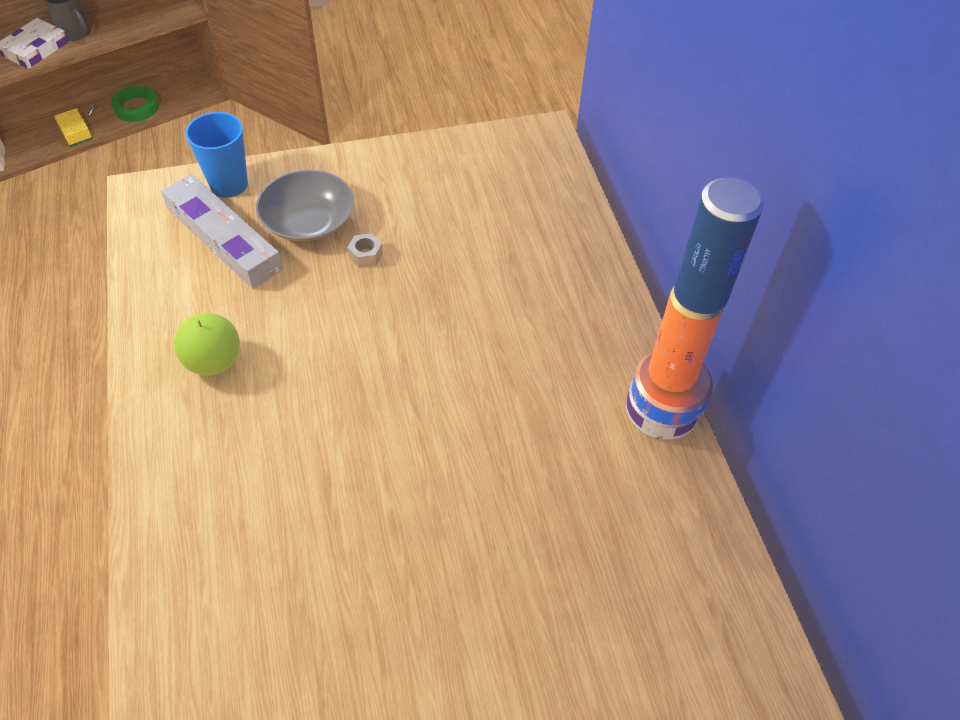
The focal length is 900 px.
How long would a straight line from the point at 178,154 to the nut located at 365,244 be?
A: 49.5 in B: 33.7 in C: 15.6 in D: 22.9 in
A

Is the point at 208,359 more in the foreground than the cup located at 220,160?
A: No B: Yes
B

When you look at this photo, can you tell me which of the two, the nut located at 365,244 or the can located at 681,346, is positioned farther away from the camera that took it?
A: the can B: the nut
B

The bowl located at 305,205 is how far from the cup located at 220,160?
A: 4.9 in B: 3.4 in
A

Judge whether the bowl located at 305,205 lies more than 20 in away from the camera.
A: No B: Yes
B

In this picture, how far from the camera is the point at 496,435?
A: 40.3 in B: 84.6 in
A

